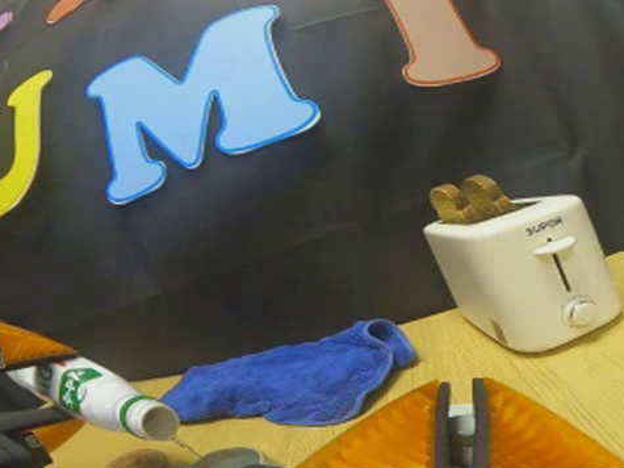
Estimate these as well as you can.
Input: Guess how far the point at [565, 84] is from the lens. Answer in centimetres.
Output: Approximately 48.5 centimetres
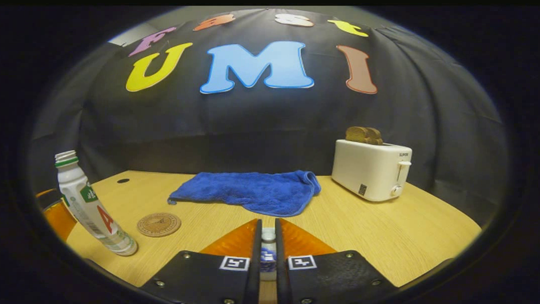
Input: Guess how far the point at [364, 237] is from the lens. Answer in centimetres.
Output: Approximately 19.5 centimetres
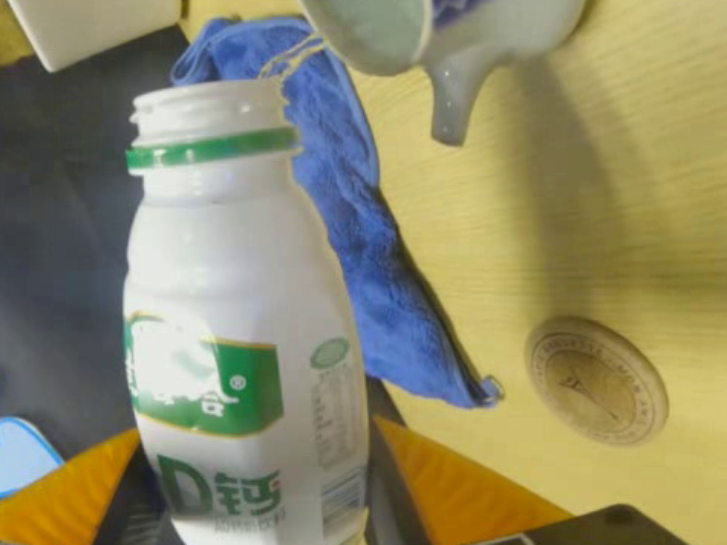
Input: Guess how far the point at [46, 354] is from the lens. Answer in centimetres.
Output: Approximately 43.3 centimetres
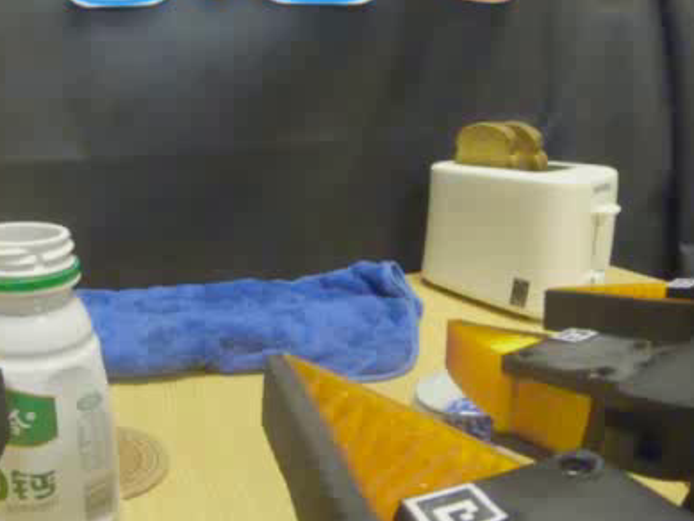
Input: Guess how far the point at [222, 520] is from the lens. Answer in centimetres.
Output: Approximately 32.4 centimetres
